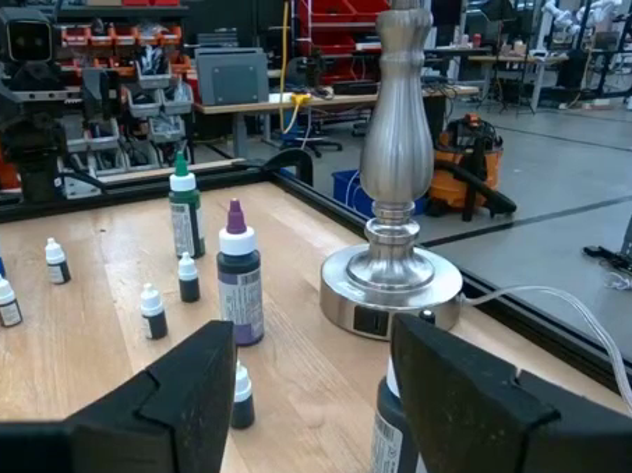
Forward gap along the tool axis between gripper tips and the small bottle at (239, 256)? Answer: Approximately 221 mm.
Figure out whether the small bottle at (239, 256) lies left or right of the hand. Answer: Confirmed: left.
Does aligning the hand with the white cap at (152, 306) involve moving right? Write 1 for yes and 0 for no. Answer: 0
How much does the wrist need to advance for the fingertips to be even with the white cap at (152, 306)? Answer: Roughly 237 mm.
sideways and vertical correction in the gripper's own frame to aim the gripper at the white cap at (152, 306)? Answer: The gripper should go 110 mm left and 116 mm down.
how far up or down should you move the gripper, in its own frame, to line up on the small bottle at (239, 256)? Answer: Move 65 mm down.
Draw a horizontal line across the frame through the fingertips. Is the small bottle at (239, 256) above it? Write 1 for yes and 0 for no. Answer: 1.
